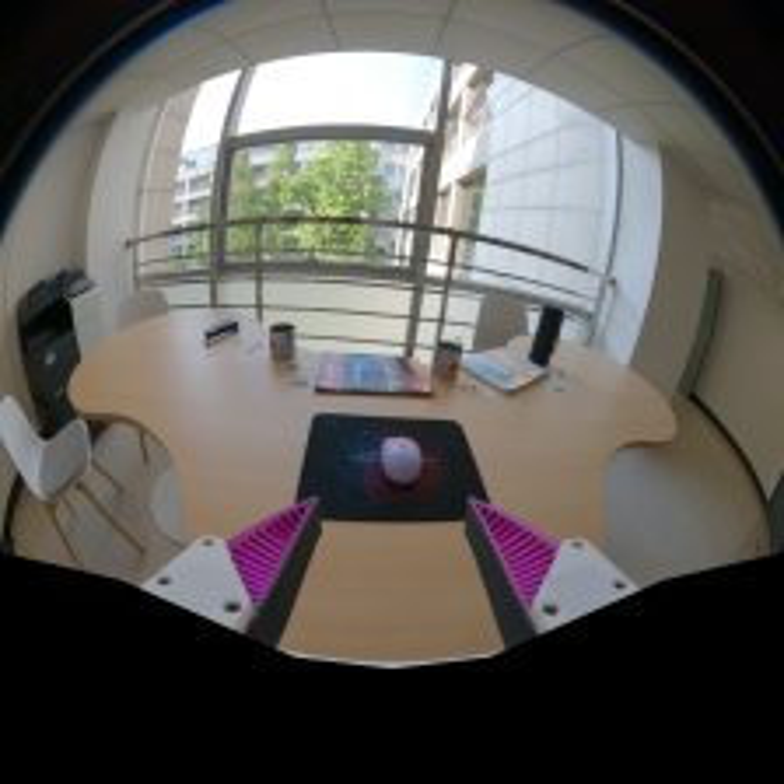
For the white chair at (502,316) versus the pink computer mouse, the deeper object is the white chair.
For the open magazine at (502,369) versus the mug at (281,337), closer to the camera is the mug.
